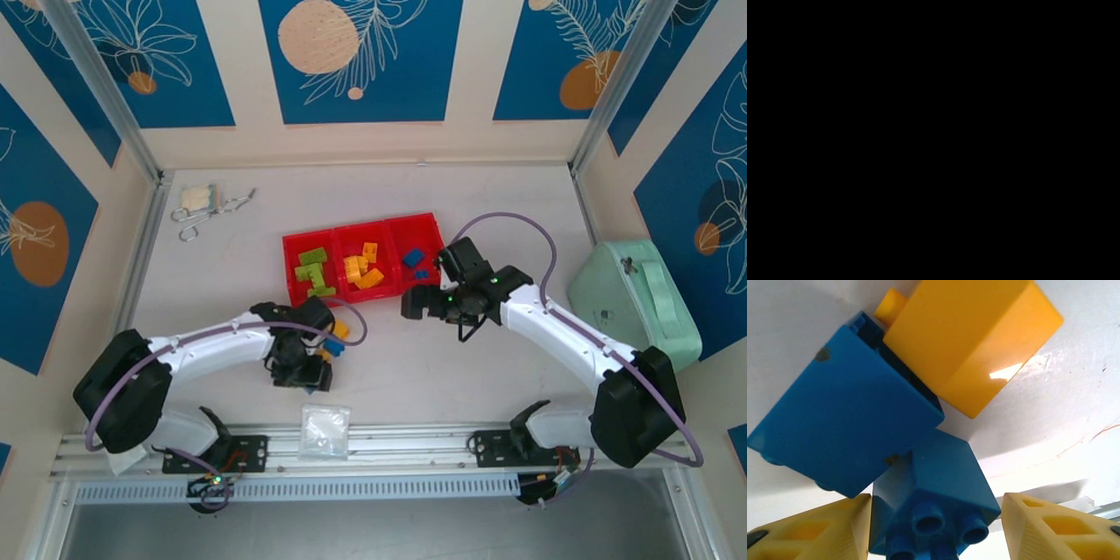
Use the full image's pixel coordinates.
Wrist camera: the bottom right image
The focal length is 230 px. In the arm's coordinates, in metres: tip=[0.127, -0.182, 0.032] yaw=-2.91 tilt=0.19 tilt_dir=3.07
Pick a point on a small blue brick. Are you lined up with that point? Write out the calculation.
Small blue brick: at (928, 481)
Where the gripper would land: (937, 504)
Offset right in the picture ≈ -0.006 m
Offset up in the picture ≈ 0.031 m
Picture right, in the arm's axes = (cos(yaw), sin(yaw)) = (cos(-2.91), sin(-2.91)) = (-0.973, -0.230)
Picture up, in the arm's axes = (-sin(yaw), cos(yaw)) = (0.230, -0.973)
Move = offset right · picture right + offset up · picture up = -0.006 · (-0.973, -0.230) + 0.031 · (0.230, -0.973) = (0.013, -0.029) m
Goal = tip + move = (0.127, -0.182) + (0.013, -0.029) = (0.140, -0.211) m
Length of the move = √(0.013² + (-0.029)²) = 0.032 m
Lined up (within 0.02 m)? 0.032 ≥ 0.02, so no
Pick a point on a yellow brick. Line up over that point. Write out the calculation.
Yellow brick: at (971, 338)
Where the gripper would land: (937, 504)
Offset right in the picture ≈ 0.006 m
Offset up in the picture ≈ 0.068 m
Picture right, in the arm's axes = (cos(yaw), sin(yaw)) = (cos(-2.91), sin(-2.91)) = (-0.973, -0.230)
Picture up, in the arm's axes = (-sin(yaw), cos(yaw)) = (0.230, -0.973)
Move = offset right · picture right + offset up · picture up = 0.006 · (-0.973, -0.230) + 0.068 · (0.230, -0.973) = (0.010, -0.068) m
Goal = tip + move = (0.127, -0.182) + (0.010, -0.068) = (0.137, -0.250) m
Length of the move = √(0.010² + (-0.068)²) = 0.069 m
Lined up already (within 0.02 m)? 0.069 ≥ 0.02, so no
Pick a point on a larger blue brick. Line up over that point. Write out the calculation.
Larger blue brick: at (846, 426)
Where the gripper would land: (937, 504)
Offset right in the picture ≈ -0.024 m
Offset up in the picture ≈ 0.049 m
Picture right, in the arm's axes = (cos(yaw), sin(yaw)) = (cos(-2.91), sin(-2.91)) = (-0.973, -0.230)
Picture up, in the arm's axes = (-sin(yaw), cos(yaw)) = (0.230, -0.973)
Move = offset right · picture right + offset up · picture up = -0.024 · (-0.973, -0.230) + 0.049 · (0.230, -0.973) = (0.035, -0.042) m
Goal = tip + move = (0.127, -0.182) + (0.035, -0.042) = (0.162, -0.224) m
Length of the move = √(0.035² + (-0.042)²) = 0.055 m
Lined up already (within 0.02 m)? 0.055 ≥ 0.02, so no
